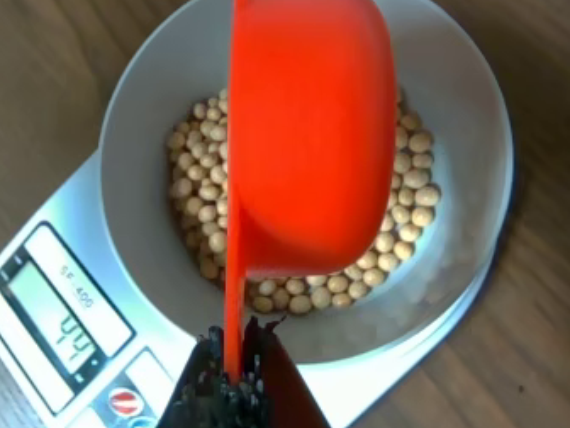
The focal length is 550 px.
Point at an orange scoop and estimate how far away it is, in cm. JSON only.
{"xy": [312, 128], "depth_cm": 7.7}
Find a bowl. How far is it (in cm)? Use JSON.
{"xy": [177, 72], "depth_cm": 19.0}
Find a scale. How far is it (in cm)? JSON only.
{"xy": [94, 352], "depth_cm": 23.3}
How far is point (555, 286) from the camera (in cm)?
21.0
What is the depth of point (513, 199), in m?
0.219
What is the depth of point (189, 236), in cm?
19.5
